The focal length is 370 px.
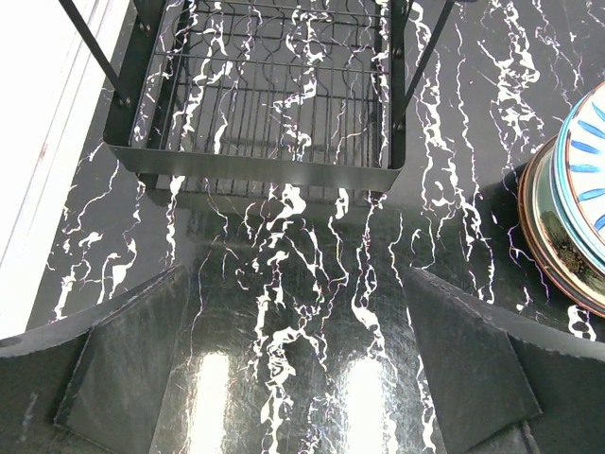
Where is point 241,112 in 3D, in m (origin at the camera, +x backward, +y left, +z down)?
(-0.430, 0.073, -0.138)

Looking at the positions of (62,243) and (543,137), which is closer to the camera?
(62,243)

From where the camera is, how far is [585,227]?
11.56 inches

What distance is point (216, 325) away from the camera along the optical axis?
349 mm

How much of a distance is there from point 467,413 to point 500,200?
1.206 ft

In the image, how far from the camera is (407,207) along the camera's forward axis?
1.309 feet

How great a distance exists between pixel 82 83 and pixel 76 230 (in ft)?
0.61

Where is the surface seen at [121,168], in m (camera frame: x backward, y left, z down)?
(-0.398, 0.198, -0.067)

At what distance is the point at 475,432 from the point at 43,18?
582 millimetres

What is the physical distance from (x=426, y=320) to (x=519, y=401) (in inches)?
2.07

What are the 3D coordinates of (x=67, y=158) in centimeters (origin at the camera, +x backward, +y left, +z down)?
(-39.9, 25.8, -7.9)

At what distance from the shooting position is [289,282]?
0.37m

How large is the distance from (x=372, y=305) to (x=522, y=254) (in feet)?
0.56

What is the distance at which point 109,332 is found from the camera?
0.09 meters

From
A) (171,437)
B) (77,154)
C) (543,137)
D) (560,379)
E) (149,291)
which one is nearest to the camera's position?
(560,379)

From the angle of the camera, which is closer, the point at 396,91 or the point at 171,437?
the point at 171,437

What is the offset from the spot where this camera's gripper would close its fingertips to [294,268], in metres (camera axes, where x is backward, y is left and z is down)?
(-0.222, 0.008, 0.019)

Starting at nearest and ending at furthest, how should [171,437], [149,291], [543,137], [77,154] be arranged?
[149,291] < [171,437] < [77,154] < [543,137]

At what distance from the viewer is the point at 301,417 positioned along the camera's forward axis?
32.7 centimetres

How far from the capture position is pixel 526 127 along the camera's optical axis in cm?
44.2

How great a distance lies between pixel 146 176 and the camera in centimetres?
39.6

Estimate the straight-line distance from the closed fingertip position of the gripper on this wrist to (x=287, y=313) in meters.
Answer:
0.22

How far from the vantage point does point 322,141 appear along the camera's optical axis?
1.384 ft

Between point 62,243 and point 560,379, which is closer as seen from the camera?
point 560,379

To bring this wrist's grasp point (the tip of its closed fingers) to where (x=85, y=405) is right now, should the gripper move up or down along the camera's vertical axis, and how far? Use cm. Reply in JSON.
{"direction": "down", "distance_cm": 1.8}

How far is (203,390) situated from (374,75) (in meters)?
0.40

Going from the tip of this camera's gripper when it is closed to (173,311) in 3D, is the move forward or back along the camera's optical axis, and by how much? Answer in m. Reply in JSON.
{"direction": "back", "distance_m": 0.019}
